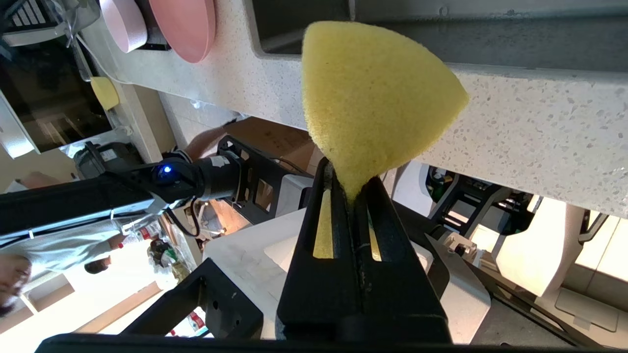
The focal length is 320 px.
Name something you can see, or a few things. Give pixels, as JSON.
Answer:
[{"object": "yellow sponge", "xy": [373, 98]}]

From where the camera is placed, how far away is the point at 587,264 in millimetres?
1070

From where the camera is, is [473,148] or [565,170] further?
[473,148]

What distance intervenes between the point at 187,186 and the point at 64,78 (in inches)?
37.07

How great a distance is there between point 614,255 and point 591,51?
111.1 cm

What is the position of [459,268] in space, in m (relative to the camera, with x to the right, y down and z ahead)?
(0.186, 0.119, 0.403)

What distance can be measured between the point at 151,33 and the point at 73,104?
0.74 m

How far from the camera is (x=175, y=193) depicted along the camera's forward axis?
21.88 inches

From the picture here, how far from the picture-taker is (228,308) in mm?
282

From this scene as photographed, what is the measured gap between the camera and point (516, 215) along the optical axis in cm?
103.2

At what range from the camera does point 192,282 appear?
0.31 m

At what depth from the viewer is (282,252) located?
1.179ft

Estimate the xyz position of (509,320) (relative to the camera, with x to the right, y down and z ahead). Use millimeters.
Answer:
(220, 164, 353)

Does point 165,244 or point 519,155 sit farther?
point 165,244

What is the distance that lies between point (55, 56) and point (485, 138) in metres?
1.38

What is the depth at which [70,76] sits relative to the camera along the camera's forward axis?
3.747 ft

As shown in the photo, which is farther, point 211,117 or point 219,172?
point 211,117

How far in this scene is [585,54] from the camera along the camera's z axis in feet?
0.83
